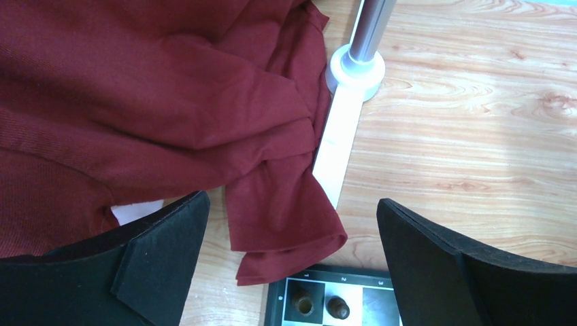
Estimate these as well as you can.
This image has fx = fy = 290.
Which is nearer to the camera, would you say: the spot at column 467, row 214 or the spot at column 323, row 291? the spot at column 323, row 291
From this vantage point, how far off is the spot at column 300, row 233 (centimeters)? 22.8 centimeters
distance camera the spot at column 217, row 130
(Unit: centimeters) 21.7 centimeters
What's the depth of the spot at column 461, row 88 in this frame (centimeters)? 33.1 centimeters
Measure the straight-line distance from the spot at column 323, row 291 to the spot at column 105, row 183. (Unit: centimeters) 18.5 centimeters
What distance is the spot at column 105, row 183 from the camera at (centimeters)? 12.5 centimeters
